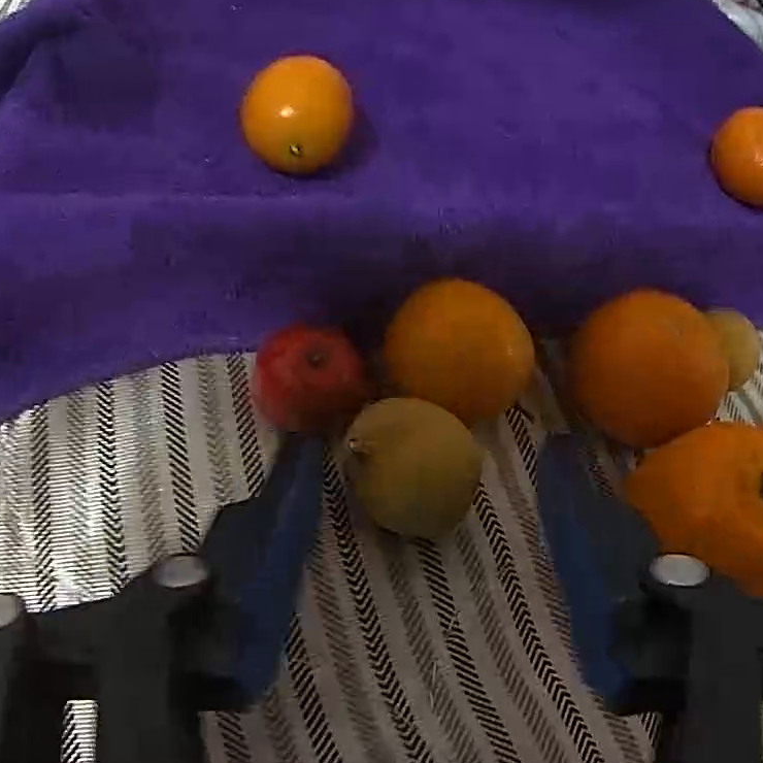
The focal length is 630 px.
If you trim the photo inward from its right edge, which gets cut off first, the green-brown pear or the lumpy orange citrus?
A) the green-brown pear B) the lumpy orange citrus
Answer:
B
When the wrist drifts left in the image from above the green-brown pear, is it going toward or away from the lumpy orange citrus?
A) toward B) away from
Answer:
B
